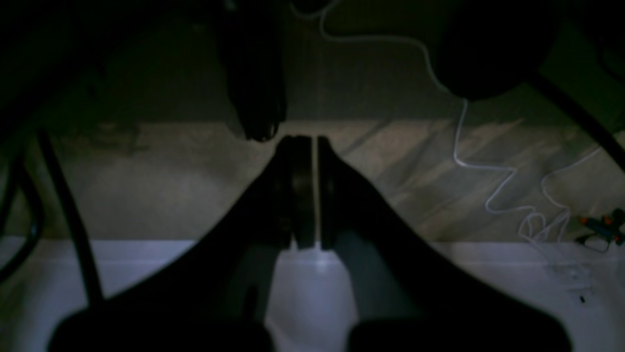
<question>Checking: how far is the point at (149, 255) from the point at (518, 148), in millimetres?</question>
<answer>Roughly 1383 mm in a straight line.</answer>
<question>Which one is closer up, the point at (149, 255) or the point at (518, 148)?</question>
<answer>The point at (518, 148) sits closer.</answer>
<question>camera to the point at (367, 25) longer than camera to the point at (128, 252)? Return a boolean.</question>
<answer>false</answer>
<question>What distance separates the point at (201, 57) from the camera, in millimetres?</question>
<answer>The point at (201, 57) sits about 577 mm away.</answer>
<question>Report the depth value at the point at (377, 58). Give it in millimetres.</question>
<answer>Approximately 600 mm.</answer>
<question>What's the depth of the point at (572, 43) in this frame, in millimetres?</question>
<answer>The depth is 581 mm.</answer>
